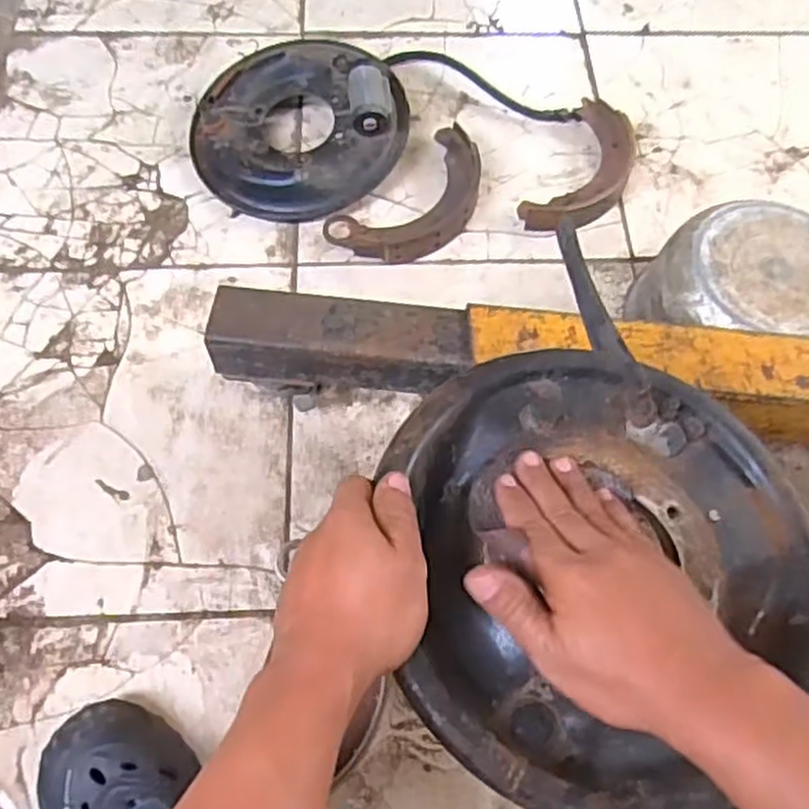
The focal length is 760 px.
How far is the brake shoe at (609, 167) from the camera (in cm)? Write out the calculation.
Edge pixels: (610, 105), (533, 231)
Actual span across the view ≈ 18.6 cm
Span in the image = sqrt((610 - 533)^2 + (231 - 105)^2) = 148 px
Depth = focal length * actual span / span in the image = 760 * 18.6 / 148 = 95.5 cm
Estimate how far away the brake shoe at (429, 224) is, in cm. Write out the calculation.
Edge pixels: (330, 243), (467, 134)
Actual span across the view ≈ 21.4 cm
Span in the image = sqrt((467 - 330)^2 + (243 - 134)^2) = 175 px
Depth = focal length * actual span / span in the image = 760 * 21.4 / 175 = 92.9 cm
